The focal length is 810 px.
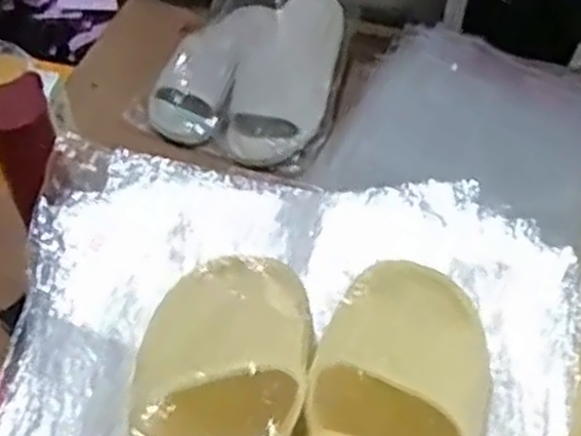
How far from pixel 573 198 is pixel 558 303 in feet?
1.306

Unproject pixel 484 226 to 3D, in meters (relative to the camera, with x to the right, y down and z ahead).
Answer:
(0.144, 0.007, 0.596)

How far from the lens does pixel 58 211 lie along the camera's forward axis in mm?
604

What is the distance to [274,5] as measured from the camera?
113.8 centimetres

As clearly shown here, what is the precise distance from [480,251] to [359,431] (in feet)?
0.613

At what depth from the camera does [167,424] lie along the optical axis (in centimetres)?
45.1

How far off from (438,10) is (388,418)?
1166 millimetres

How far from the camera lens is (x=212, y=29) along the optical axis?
1154 millimetres

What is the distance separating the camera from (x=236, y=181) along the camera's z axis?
66.2cm

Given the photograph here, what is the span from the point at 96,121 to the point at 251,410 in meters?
0.725

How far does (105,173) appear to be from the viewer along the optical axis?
2.192ft

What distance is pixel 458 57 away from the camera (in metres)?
1.070

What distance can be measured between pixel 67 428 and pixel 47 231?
0.505 feet

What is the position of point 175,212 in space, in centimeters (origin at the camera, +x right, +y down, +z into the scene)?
(-8.5, -0.2, 61.5)

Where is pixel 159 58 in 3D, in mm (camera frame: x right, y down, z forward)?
(-187, -226, 1216)

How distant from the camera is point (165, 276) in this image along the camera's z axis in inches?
22.88

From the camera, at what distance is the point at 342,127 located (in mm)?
1057

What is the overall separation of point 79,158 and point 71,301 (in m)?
0.139
